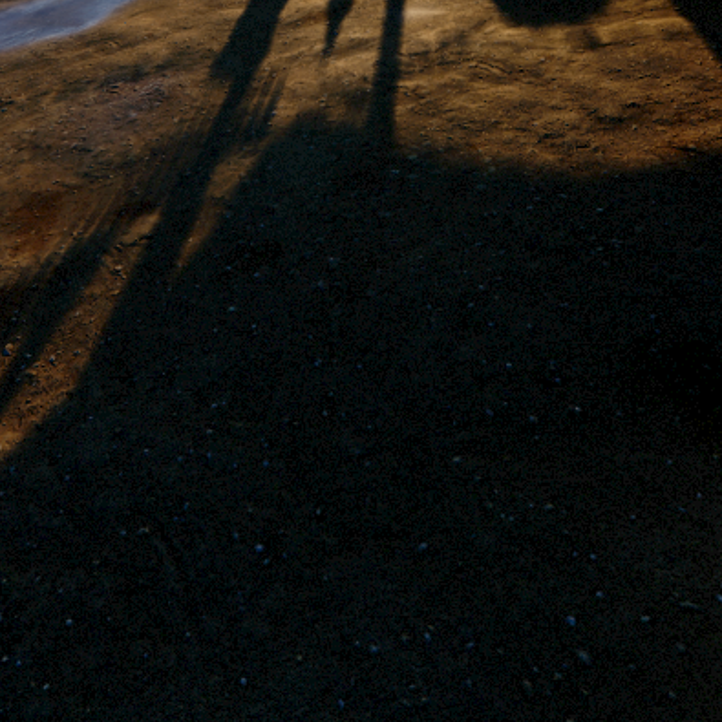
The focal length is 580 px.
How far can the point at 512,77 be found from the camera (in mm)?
7598

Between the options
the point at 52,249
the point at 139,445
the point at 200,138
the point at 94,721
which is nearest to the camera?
the point at 94,721

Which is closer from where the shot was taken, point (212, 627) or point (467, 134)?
point (212, 627)

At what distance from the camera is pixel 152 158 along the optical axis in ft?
24.2

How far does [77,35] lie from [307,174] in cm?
777

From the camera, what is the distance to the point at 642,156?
20.4 feet

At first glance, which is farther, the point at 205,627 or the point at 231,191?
the point at 231,191

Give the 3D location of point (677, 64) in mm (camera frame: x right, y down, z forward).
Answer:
(3711, -3559, 7204)

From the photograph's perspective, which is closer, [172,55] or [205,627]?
[205,627]

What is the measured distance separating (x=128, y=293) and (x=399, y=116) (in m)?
4.04

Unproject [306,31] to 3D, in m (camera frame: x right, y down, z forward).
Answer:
(-0.94, -5.54, 9.30)

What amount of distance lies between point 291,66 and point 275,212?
3643 mm

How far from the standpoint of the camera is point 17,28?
1141cm

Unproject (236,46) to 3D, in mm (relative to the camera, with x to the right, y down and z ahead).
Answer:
(-2118, -5340, 9267)

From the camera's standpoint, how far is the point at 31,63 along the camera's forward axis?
10035 millimetres

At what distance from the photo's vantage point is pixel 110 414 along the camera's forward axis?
480 cm

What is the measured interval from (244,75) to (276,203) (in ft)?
11.5

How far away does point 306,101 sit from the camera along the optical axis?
7759 mm

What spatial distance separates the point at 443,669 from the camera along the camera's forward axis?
3.52 metres

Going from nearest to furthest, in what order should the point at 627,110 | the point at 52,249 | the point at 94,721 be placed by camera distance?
the point at 94,721, the point at 52,249, the point at 627,110

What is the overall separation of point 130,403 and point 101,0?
11670 millimetres

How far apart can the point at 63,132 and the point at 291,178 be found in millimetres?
4150

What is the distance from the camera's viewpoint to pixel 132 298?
5724mm
